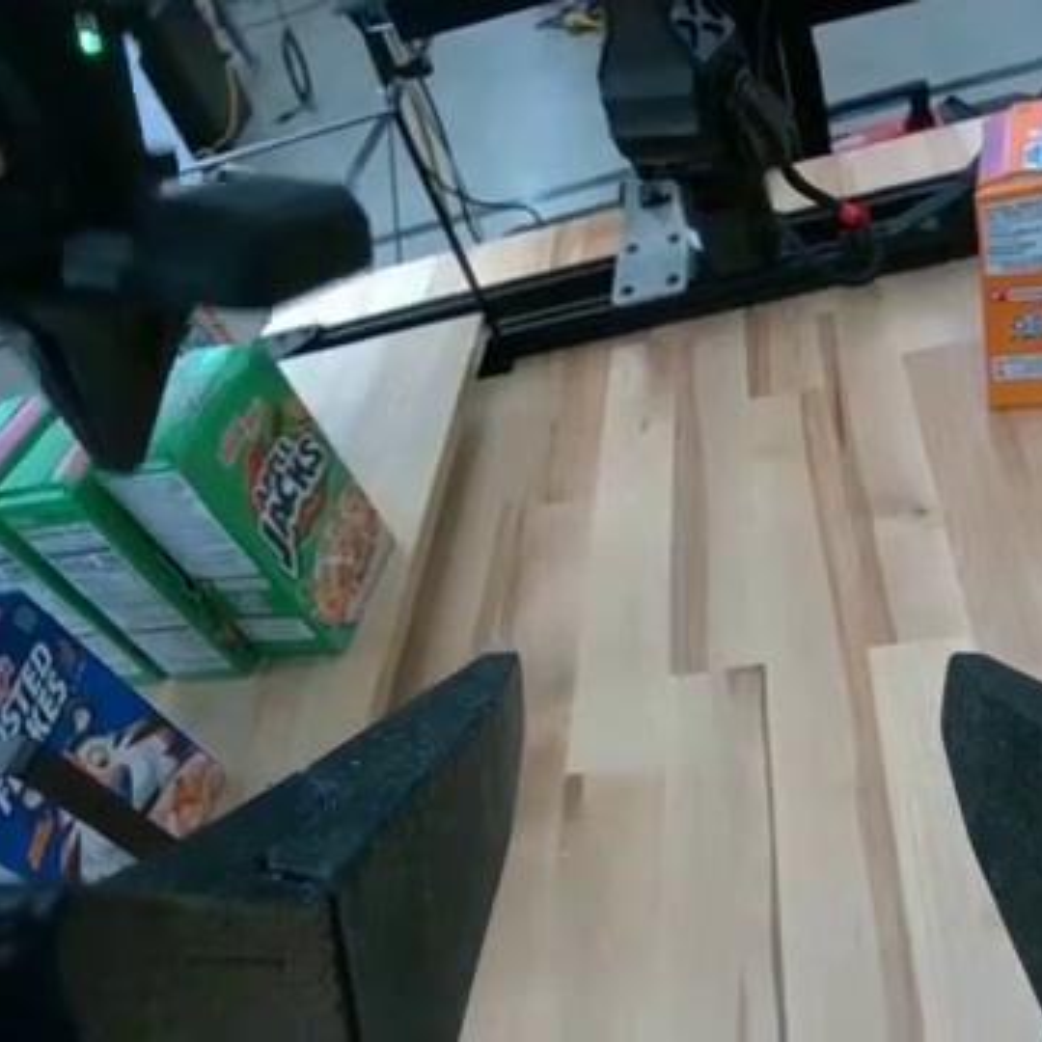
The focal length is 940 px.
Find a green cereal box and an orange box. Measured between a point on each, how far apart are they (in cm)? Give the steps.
Green cereal box: at (241, 493), depth ≈ 36.6 cm
Orange box: at (1031, 134), depth ≈ 41.2 cm
Offset in the image plane ≈ 36.6 cm
Depth offset = 41.2 − 36.6 = 4.6 cm
Straight-line distance = √(offset in the image plane² + depth offset²) = √(36.6² + 4.6²) = 36.9 cm
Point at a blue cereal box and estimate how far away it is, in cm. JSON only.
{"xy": [15, 684], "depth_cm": 30.1}
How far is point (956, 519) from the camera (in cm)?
43.3
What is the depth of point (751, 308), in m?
0.600
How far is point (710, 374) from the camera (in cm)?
56.3
